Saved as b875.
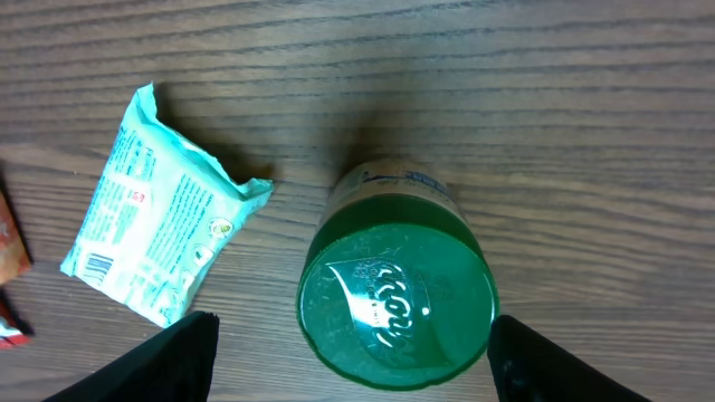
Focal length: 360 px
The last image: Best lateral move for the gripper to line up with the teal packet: left.
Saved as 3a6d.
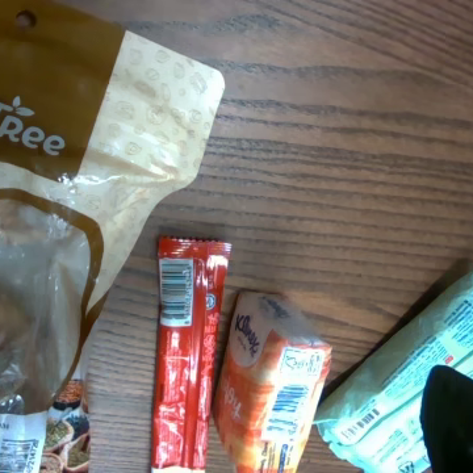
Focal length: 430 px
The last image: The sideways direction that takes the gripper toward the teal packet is right.
